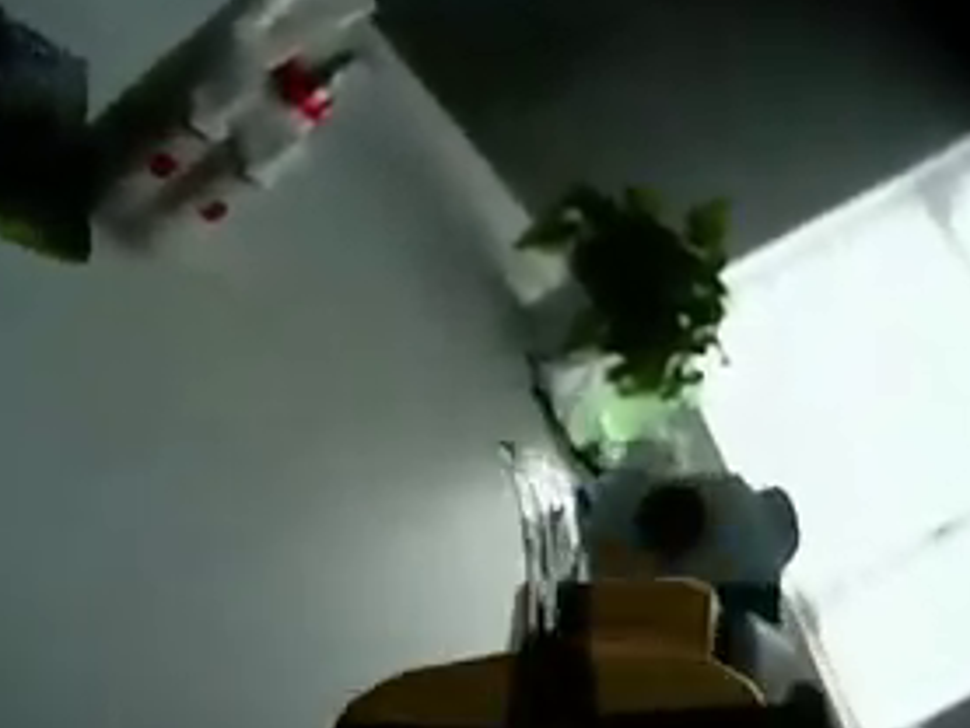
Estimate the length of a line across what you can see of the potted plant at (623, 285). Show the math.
Real size ≈ 32.8 cm
Edge pixels: (616, 390), (630, 191)
Size in pixels = sqrt((630 - 616)^2 + (390 - 191)^2) = 199 px
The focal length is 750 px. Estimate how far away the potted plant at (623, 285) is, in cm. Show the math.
Distance = focal length * real size / size in pixels = 750 * 32.8 / 199 = 123.6 cm
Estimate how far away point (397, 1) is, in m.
3.583
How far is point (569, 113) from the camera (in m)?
3.188
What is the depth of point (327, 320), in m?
0.565
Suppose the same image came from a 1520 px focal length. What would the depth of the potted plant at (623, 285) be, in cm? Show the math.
Distance = focal length * real size / size in pixels = 1520 * 32.8 / 199 = 250.5 cm
